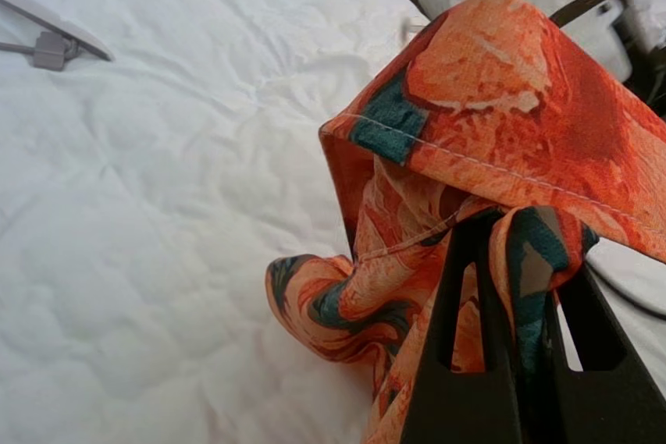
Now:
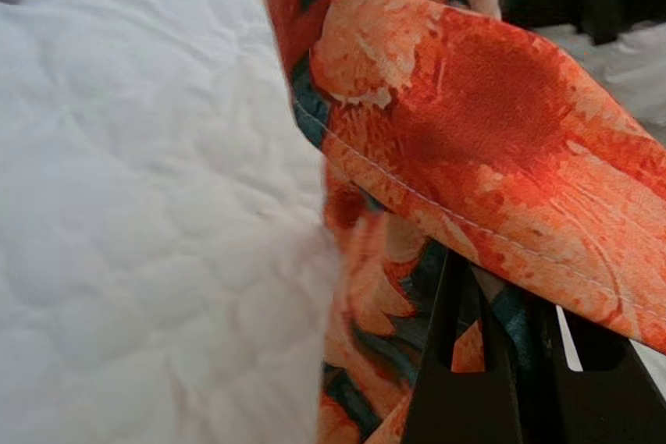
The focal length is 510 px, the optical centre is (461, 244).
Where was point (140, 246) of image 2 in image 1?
[172, 281]
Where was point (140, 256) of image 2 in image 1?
[172, 290]
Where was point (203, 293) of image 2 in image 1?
[230, 323]
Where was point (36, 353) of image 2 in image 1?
[80, 381]
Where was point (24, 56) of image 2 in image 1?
[68, 115]
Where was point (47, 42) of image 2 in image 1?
[88, 102]
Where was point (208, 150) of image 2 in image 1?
[232, 193]
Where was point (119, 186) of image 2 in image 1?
[153, 227]
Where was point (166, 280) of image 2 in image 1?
[196, 312]
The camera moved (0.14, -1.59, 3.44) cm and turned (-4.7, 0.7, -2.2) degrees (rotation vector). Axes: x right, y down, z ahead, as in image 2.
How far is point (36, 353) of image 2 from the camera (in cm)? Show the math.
Match in image 1: (80, 381)
Lens distortion: small
Corrected for the turn = (80, 381) rotated by (4.7, -0.7, 2.2) degrees = (73, 323)
Shift in x = 73 - 36 = 37 px
Pixels from centre = 73 - 461 = -388 px
Depth = (focal length × move right - pixels from centre × move ahead) / shift = (510 × 0.14 - (-388) × 3.44) / 37 = (71.4 - (-1334.72)) / 37 = 1406.12 / 37 = 38.0 cm
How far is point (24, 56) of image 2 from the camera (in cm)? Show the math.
Match in image 1: (68, 115)
Lens distortion: small
Corrected for the turn = (68, 115) rotated by (4.7, -0.7, 2.2) degrees = (54, 52)
Shift in x = 54 - 24 = 30 px
Pixels from centre = 54 - 461 = -407 px
Depth = (focal length × move right - pixels from centre × move ahead) / shift = (510 × 0.14 - (-407) × 3.44) / 30 = (71.4 - (-1400.08)) / 30 = 1471.48 / 30 = 49.0 cm
